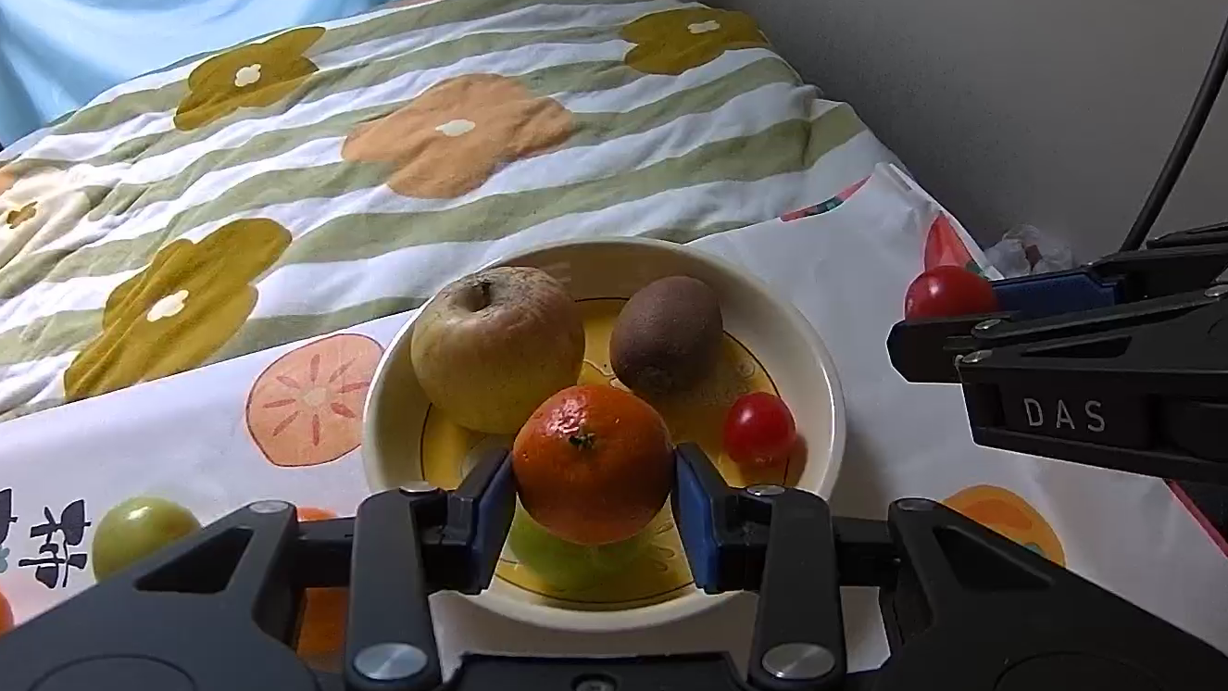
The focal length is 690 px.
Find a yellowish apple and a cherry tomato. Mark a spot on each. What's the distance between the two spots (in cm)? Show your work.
Yellowish apple: pixel (498, 361), depth ≈ 26.2 cm
Cherry tomato: pixel (758, 429), depth ≈ 26.8 cm
Offset across the image ≈ 10.5 cm
Depth offset = 26.8 - 26.2 = 0.6 cm
Straight-line distance = sqrt(offset across the image^2 + depth offset^2) = sqrt(10.5^2 + 0.6^2) = 10.5 cm
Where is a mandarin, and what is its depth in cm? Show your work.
Location: (591, 463)
Edges: (575, 386), (612, 542)
Span in the image = sqrt((612 - 575)^2 + (542 - 386)^2) = 160 px
Physical span ≈ 3.3 cm
Depth = focal length * physical span / span in the image = 690 * 3.3 / 160 = 14.2 cm
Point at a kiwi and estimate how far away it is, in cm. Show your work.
Location: (668, 333)
Edges: (622, 310), (715, 364)
Span in the image = sqrt((715 - 622)^2 + (364 - 310)^2) = 108 px
Physical span ≈ 4.7 cm
Depth = focal length * physical span / span in the image = 690 * 4.7 / 108 = 30.0 cm
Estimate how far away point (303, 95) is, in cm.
93.9
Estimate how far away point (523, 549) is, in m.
0.227
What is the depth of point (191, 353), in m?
0.573
